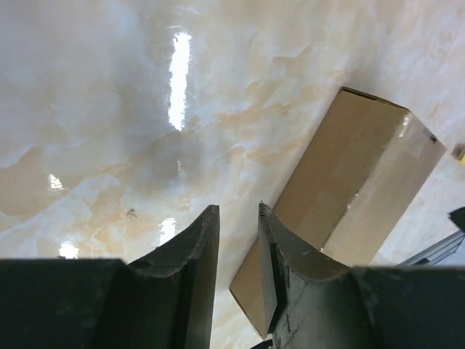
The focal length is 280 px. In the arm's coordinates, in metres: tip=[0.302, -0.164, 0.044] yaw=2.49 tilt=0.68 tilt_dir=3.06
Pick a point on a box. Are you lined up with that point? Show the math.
Box: pixel (370, 156)
Going straight down, the gripper lands at: (208, 184)
Offset right in the picture ~ 0.085 m
Offset up in the picture ~ 0.013 m
Picture right, in the arm's axes = (cos(yaw), sin(yaw)) = (cos(2.49), sin(2.49)) = (-0.795, 0.606)
Picture up, in the arm's axes = (-sin(yaw), cos(yaw)) = (-0.606, -0.795)
Move = offset right * picture right + offset up * picture up = 0.085 * (-0.795, 0.606) + 0.013 * (-0.606, -0.795) = (-0.075, 0.041) m
New position = tip + move = (0.302, -0.164) + (-0.075, 0.041) = (0.227, -0.123) m
Length of the move = sqrt((-0.075)**2 + 0.041**2) = 0.085 m
Lined up (within 0.02 m)? 0.085 >= 0.02, so no
